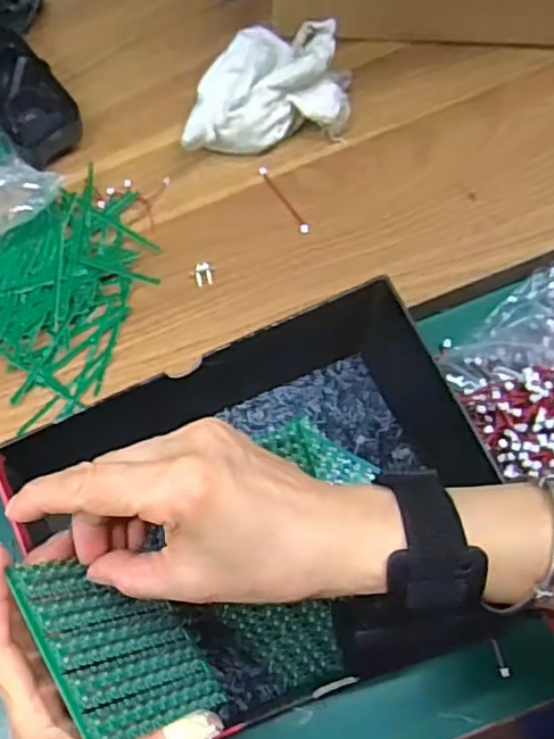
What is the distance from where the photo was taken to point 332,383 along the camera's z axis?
0.459 metres

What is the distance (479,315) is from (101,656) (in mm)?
340

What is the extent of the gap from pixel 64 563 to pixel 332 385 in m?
0.228

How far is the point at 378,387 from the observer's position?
457mm

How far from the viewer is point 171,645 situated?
0.290m

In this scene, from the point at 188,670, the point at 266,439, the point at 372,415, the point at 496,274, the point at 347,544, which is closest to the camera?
the point at 347,544

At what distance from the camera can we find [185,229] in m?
0.487

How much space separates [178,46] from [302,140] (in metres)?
0.124

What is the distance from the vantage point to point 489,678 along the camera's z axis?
0.392 metres

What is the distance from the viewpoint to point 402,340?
403 millimetres

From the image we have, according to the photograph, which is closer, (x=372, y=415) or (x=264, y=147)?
(x=372, y=415)

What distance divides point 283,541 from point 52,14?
483mm

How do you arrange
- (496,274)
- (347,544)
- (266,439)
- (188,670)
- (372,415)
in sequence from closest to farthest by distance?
(347,544) → (188,670) → (266,439) → (372,415) → (496,274)

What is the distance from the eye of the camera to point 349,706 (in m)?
0.374

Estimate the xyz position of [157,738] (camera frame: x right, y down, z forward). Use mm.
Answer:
(-48, 153, 251)

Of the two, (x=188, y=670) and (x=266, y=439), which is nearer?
(x=188, y=670)

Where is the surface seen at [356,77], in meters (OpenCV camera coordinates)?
(0.047, -0.187, 0.537)

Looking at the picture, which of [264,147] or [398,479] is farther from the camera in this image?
[264,147]

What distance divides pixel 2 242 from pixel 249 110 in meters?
0.183

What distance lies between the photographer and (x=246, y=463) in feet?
0.828

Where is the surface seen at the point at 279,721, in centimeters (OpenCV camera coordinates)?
(0.4, 20.7, 36.8)

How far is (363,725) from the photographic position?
0.374 m

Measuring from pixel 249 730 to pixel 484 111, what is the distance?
1.409 ft
